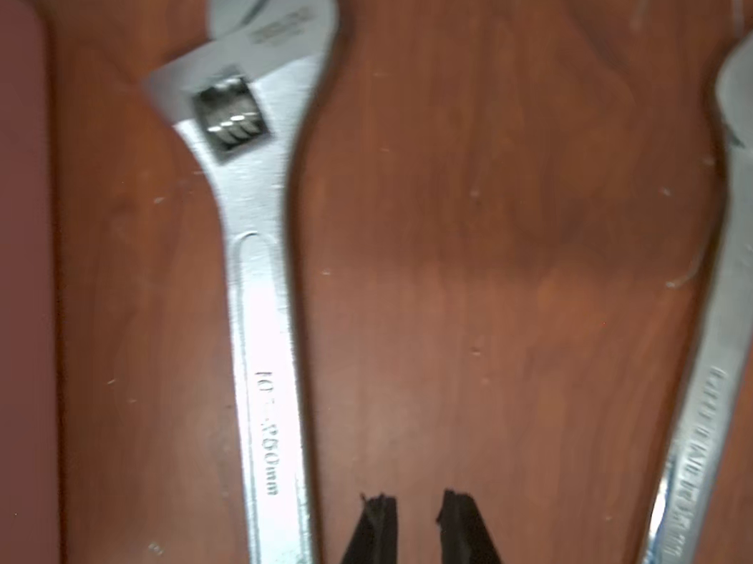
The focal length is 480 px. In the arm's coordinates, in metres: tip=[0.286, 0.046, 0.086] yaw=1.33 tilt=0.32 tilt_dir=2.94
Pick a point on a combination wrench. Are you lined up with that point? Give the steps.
Combination wrench: pixel (725, 351)
Spot straight below the gripper: (434, 378)
Gap right in the picture ≈ 0.096 m
Gap up in the picture ≈ 0.012 m
Picture right, in the arm's axes = (cos(yaw), sin(yaw)) = (cos(1.33), sin(1.33)) = (0.238, 0.971)
Picture up, in the arm's axes = (-sin(yaw), cos(yaw)) = (-0.971, 0.238)
Move = gap right × picture right + gap up × picture up = 0.096 × (0.238, 0.971) + 0.012 × (-0.971, 0.238) = (0.011, 0.096) m
New position = tip + move = (0.286, 0.046) + (0.011, 0.096) = (0.297, 0.142) m
Length of the move = √(0.011² + 0.096²) = 0.097 m
Lined up (within 0.02 m)? 0.097 ≥ 0.02, so no
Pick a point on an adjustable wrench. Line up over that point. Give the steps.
Adjustable wrench: pixel (263, 315)
Spot straight below the gripper: (434, 378)
Gap right in the picture ≈ -0.057 m
Gap up in the picture ≈ 0.023 m
Picture right, in the arm's axes = (cos(yaw), sin(yaw)) = (cos(1.33), sin(1.33)) = (0.238, 0.971)
Picture up, in the arm's axes = (-sin(yaw), cos(yaw)) = (-0.971, 0.238)
Move = gap right × picture right + gap up × picture up = -0.057 × (0.238, 0.971) + 0.023 × (-0.971, 0.238) = (-0.036, -0.050) m
New position = tip + move = (0.286, 0.046) + (-0.036, -0.050) = (0.250, -0.004) m
Length of the move = √((-0.036)² + (-0.050)²) = 0.062 m
Already lined up (within 0.02 m)? 0.062 ≥ 0.02, so no
